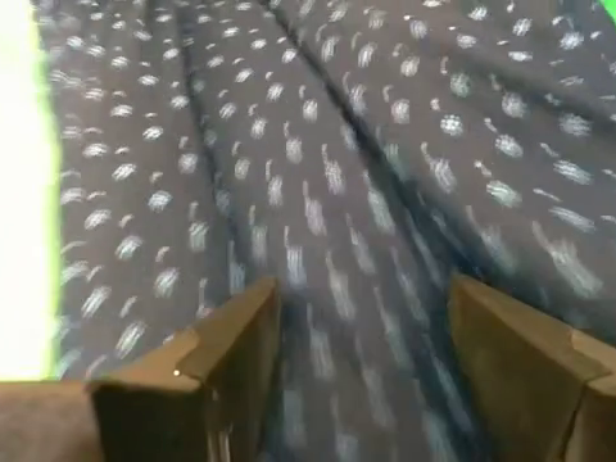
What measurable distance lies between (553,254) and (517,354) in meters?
0.032

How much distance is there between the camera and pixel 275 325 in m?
0.093

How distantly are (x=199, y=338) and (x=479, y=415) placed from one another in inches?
2.66

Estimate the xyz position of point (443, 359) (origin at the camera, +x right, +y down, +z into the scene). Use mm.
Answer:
(34, 32, 102)

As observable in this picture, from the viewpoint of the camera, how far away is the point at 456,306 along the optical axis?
10.1 centimetres

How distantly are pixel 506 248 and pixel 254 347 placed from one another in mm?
64

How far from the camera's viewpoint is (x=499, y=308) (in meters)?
0.081

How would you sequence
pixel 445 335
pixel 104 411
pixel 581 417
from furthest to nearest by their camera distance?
pixel 445 335
pixel 581 417
pixel 104 411

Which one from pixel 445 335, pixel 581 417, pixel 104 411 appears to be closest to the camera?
pixel 104 411

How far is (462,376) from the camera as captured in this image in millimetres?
99

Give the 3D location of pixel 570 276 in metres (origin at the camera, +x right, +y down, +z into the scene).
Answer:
(0.059, 0.010, 0.090)

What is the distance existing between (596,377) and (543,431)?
0.017 meters

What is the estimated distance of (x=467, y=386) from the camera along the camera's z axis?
0.318 feet

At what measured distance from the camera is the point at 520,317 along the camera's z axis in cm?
7.6

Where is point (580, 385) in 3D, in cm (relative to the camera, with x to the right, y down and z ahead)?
(4.0, 2.2, 5.7)

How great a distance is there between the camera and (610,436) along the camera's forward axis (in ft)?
0.172

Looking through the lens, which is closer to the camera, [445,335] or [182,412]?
[182,412]

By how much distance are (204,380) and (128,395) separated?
19 mm

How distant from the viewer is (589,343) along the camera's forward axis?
66 millimetres

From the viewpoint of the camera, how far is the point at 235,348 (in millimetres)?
68

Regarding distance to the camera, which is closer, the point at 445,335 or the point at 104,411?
the point at 104,411
